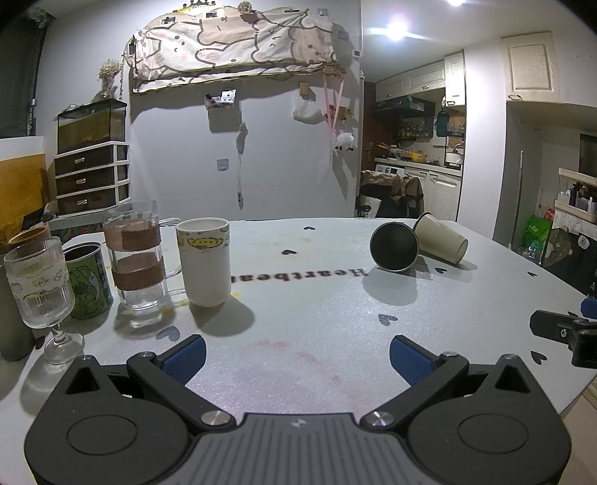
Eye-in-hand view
Prompt: To get rid of the white mug with a single half-width crop, which side should I cut away, left or right?
Response: left

Prompt: Is the claim 'the white mug is not on the right side of the photo' correct?
Response: yes

